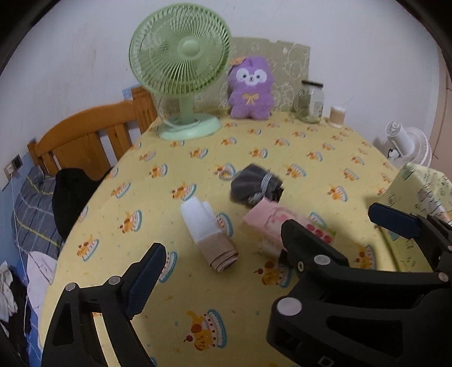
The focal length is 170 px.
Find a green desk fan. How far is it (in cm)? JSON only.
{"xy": [181, 56], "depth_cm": 22.7}
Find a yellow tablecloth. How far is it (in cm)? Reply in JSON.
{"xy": [119, 226], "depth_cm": 19.9}
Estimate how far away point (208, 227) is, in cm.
17.7
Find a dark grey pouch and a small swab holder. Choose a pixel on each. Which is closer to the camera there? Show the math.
Dark grey pouch: pixel (256, 186), depth ≈ 19.9 cm
Small swab holder: pixel (338, 117), depth ≈ 45.1 cm
Compare the depths: 19.9 < 45.1
Closer to the camera: dark grey pouch
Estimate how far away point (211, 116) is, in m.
0.454
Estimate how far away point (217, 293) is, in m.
0.141
